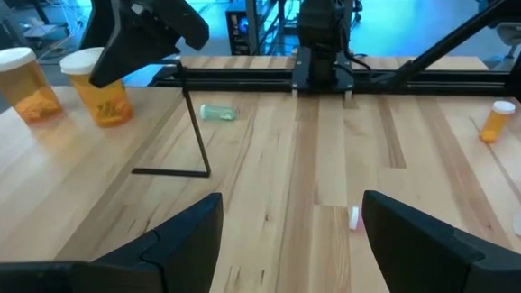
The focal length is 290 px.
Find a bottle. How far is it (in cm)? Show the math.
Position in the image: (503, 107)
Edge pixels: (487, 141), (506, 102)
Apparent span = √((506 − 487)² + (141 − 102)²) = 43 px
Physical span ≈ 6.5 cm
Depth = focal length × physical span / apparent span = 290 × 6.5 / 43 = 43.8 cm
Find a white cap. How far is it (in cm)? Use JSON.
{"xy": [78, 62], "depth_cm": 25.7}
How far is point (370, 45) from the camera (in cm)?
285.2
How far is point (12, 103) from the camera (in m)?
0.295
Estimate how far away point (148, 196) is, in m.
0.424
